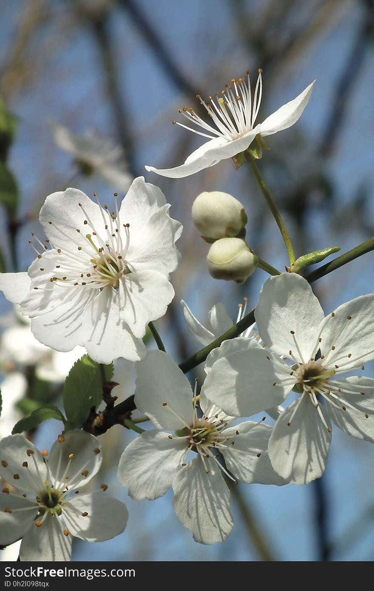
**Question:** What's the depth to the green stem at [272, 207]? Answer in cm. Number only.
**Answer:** 12.9

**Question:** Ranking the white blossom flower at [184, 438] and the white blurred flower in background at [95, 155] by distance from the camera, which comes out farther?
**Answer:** white blurred flower in background

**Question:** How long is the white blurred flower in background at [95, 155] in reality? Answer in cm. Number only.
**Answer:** 2.4

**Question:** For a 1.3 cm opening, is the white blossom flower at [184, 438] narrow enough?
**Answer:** No.

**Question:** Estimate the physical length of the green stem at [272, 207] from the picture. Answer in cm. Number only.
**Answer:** 1.5

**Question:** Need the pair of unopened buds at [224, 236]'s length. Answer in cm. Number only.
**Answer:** 1.2

